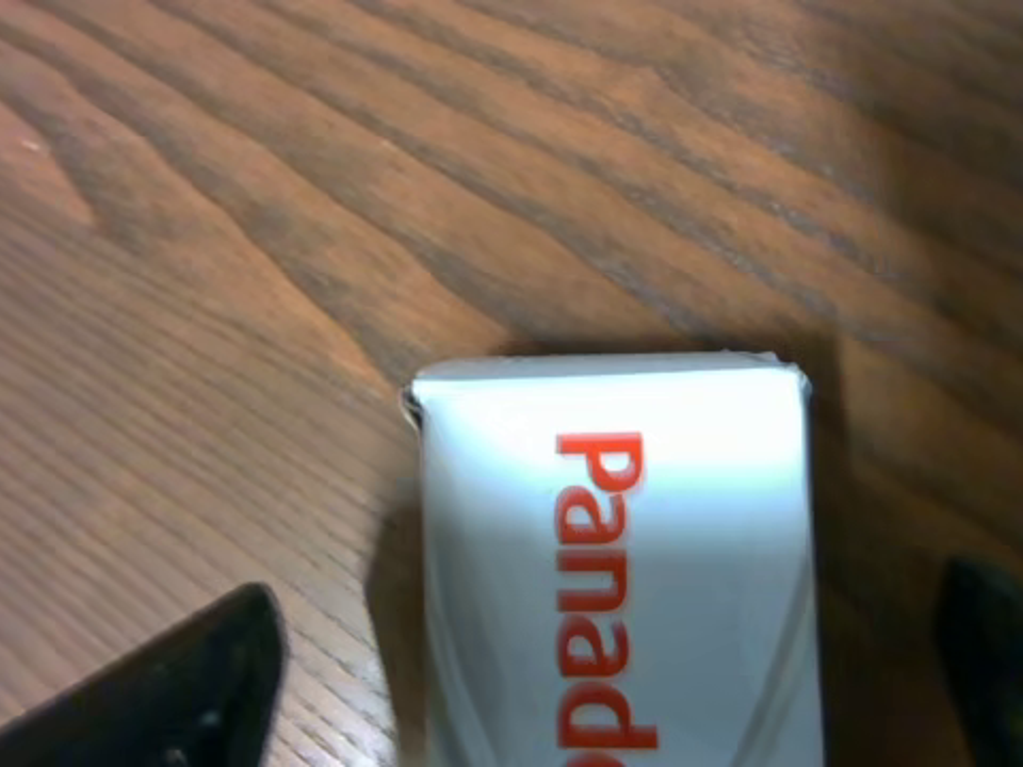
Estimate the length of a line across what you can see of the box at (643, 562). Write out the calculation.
True size: about 4.7 cm
Opposite edges: (424, 573), (811, 554)
Size in the image = sqrt((811 - 424)^2 + (573 - 554)^2) = 387 px
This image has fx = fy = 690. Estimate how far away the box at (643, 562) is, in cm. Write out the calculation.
Distance = focal length * true size / size in the image = 690 * 4.7 / 387 = 8.4 cm
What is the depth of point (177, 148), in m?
0.132
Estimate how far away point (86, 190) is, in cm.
13.4
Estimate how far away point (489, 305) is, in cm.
11.6
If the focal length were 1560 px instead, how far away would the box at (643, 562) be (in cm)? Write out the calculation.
Distance = focal length * true size / size in the image = 1560 * 4.7 / 387 = 18.9 cm
